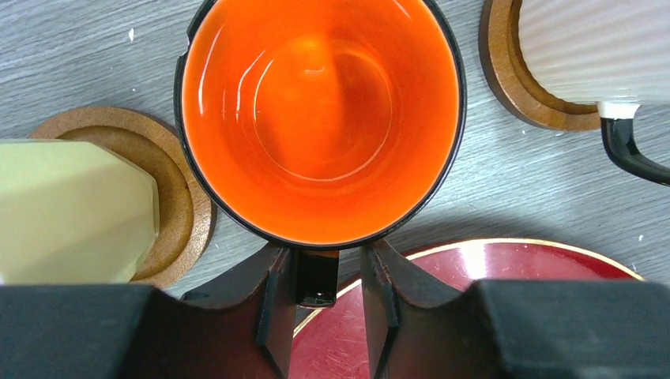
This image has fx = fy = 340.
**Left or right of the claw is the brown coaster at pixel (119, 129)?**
left

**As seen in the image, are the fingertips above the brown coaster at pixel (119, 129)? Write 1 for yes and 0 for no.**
0

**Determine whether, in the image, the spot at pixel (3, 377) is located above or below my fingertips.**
below

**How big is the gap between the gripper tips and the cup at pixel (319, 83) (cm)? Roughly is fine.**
approximately 6 centimetres

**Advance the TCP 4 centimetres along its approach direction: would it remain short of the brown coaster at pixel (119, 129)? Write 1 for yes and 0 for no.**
1

